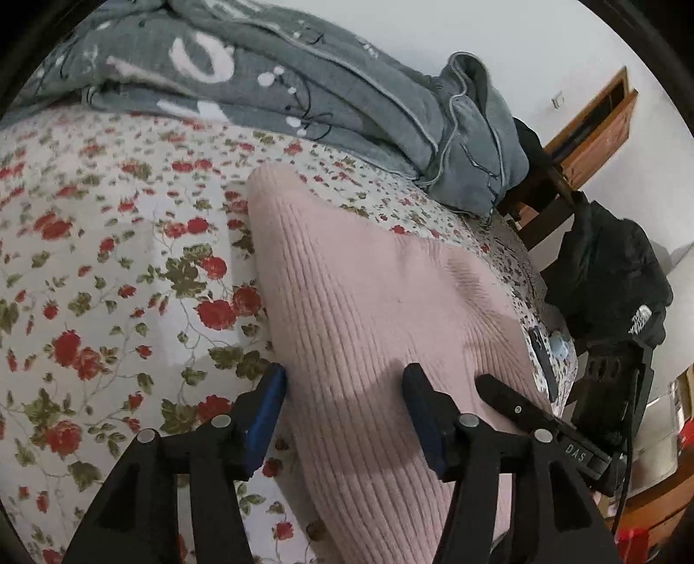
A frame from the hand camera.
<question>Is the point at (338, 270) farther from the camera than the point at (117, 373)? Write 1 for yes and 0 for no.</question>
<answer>1</answer>
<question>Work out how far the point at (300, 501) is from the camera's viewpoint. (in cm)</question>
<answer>Roughly 10.2 cm.</answer>
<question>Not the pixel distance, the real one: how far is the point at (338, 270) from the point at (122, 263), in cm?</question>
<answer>Roughly 13.5 cm.</answer>
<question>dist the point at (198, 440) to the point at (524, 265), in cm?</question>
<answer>Roughly 78.8 cm.</answer>
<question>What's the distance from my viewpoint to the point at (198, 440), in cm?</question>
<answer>Roughly 6.4 cm.</answer>
